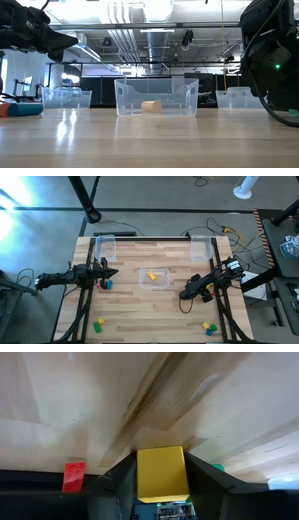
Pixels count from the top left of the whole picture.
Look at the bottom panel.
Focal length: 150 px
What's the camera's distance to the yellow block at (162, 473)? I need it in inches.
about 3.6 in
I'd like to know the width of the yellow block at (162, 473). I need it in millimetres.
about 29 mm
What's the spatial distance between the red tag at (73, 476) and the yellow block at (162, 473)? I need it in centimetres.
about 7.3 cm
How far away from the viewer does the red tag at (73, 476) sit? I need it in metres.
about 0.118 m
